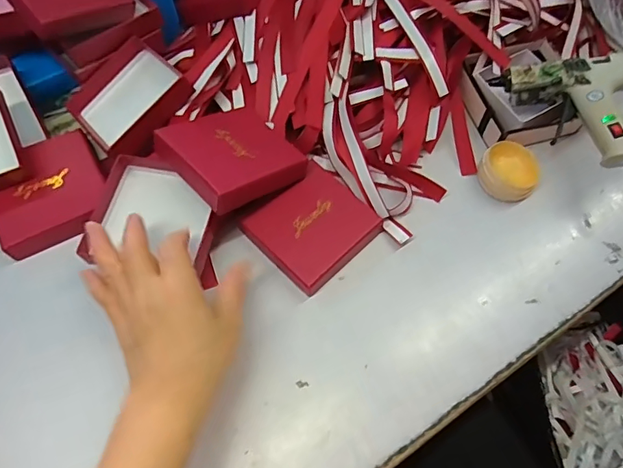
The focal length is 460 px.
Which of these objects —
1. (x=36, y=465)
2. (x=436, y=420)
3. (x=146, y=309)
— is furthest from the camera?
(x=36, y=465)

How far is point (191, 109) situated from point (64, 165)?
0.118m

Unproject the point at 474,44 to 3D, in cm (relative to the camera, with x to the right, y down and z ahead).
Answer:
(16.4, -19.0, 45.3)

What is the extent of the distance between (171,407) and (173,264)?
0.300 ft

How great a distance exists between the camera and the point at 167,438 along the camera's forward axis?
10.67 inches

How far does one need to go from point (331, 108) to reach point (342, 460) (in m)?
0.294

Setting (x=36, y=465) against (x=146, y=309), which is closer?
(x=146, y=309)

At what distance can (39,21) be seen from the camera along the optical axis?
0.410 meters

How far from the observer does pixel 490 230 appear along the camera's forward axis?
41.6 centimetres

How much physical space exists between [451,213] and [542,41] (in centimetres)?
22.3

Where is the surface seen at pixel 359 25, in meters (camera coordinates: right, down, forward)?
(0.048, -0.203, 0.451)

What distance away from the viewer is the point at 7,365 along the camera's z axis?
390 millimetres

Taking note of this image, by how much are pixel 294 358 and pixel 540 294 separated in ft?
0.704

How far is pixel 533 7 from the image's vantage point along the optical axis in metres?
0.468

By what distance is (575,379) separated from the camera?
0.731 m

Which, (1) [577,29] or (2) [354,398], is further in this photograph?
(1) [577,29]

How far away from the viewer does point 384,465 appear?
33.2 centimetres

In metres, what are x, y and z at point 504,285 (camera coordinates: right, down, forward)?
(0.168, 0.044, 0.389)

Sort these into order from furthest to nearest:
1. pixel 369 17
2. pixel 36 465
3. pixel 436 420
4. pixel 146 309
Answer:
pixel 369 17 → pixel 36 465 → pixel 436 420 → pixel 146 309

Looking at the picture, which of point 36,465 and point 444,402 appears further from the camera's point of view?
point 36,465

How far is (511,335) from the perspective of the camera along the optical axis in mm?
368

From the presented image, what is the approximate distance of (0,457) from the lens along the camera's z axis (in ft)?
1.225

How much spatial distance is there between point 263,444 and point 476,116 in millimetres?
359
